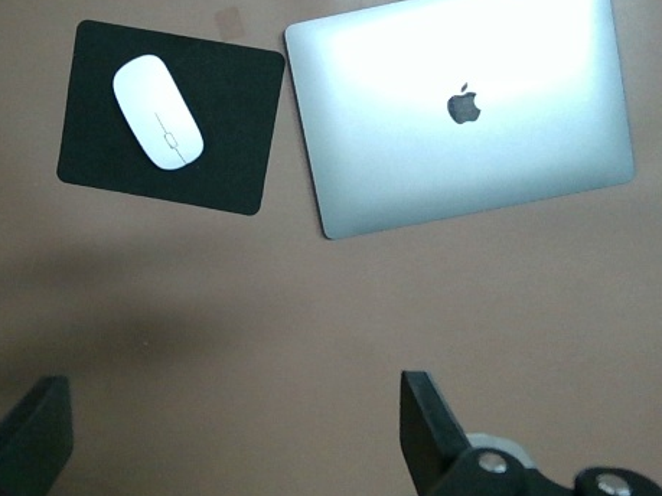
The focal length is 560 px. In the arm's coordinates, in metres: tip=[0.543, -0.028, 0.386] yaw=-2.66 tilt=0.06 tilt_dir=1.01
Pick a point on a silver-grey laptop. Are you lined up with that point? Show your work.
Silver-grey laptop: at (469, 100)
Spot straight below the gripper: (286, 190)
Offset right in the picture ~ 0.175 m
Offset up in the picture ~ 0.086 m
Picture right, in the arm's axes = (cos(yaw), sin(yaw)) = (cos(-2.66), sin(-2.66)) = (-0.886, -0.463)
Picture up, in the arm's axes = (-sin(yaw), cos(yaw)) = (0.463, -0.886)
Move = offset right * picture right + offset up * picture up = 0.175 * (-0.886, -0.463) + 0.086 * (0.463, -0.886) = (-0.115, -0.157) m
Goal = tip + move = (0.543, -0.028) + (-0.115, -0.157) = (0.428, -0.185) m
Length of the move = sqrt((-0.115)**2 + (-0.157)**2) = 0.195 m
Lined up (within 0.02 m)? 0.195 >= 0.02, so no
